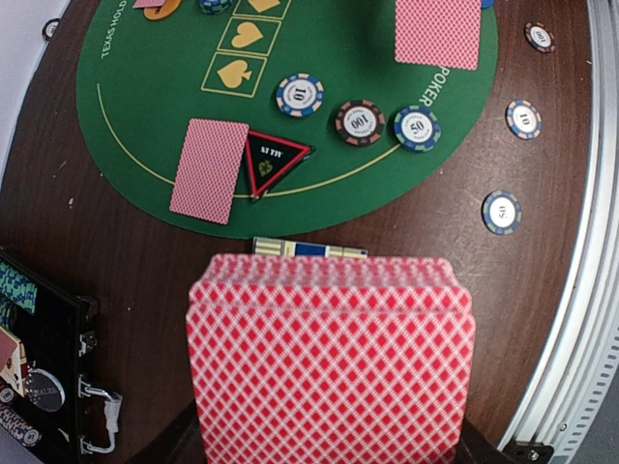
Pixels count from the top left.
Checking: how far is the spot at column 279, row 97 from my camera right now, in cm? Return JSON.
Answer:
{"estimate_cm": 25.6}
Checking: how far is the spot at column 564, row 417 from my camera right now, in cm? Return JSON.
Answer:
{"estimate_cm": 25.3}
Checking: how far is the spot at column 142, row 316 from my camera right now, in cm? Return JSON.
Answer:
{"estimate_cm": 28.8}
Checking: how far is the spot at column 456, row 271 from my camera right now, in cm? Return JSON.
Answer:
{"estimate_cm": 26.4}
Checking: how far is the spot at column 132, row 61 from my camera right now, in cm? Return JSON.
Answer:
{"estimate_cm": 28.1}
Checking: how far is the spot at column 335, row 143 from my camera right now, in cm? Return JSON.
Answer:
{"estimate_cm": 26.7}
